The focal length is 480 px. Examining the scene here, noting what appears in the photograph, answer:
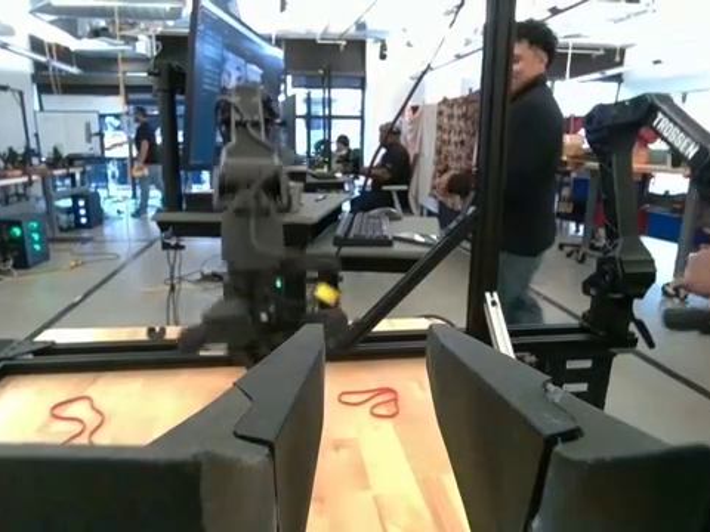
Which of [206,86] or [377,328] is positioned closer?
[377,328]

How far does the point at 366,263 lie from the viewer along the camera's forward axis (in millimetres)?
1212

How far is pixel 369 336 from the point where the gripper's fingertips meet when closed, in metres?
0.705

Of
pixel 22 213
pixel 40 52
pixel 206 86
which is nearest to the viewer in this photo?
pixel 206 86

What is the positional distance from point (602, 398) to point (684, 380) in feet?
6.880

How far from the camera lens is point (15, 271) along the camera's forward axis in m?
4.170

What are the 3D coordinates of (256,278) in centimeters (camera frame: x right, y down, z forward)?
(-10.4, 1.3, 50.1)

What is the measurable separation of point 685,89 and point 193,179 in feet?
17.508

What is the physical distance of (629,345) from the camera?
821mm

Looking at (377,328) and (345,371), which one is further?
(377,328)

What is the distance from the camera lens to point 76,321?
10.040ft

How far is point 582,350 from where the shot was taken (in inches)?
31.79

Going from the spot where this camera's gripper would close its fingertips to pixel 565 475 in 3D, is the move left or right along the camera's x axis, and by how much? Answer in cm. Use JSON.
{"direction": "right", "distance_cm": 1.9}

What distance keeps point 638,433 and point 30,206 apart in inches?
230.21

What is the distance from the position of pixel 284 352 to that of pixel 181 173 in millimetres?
1280

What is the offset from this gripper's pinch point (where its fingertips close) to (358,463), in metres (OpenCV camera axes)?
(-0.002, 0.190, 0.398)

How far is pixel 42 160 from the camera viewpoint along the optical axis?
5029mm

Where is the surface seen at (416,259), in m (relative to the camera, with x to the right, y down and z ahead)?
(0.150, -0.016, 1.199)

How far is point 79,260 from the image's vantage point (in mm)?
4558

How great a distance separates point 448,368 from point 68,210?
6353 millimetres

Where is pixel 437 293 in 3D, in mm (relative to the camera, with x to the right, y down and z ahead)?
(565, 191, 3369)

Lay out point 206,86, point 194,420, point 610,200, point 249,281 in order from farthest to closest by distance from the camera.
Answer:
point 206,86 > point 610,200 > point 249,281 > point 194,420

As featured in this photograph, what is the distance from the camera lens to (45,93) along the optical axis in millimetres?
5109

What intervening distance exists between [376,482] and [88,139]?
580.3 cm

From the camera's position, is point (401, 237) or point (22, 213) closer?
point (401, 237)

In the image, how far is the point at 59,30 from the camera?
16.323 ft

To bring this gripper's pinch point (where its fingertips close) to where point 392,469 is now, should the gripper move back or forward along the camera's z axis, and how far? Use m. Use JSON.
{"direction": "forward", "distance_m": 0.391}
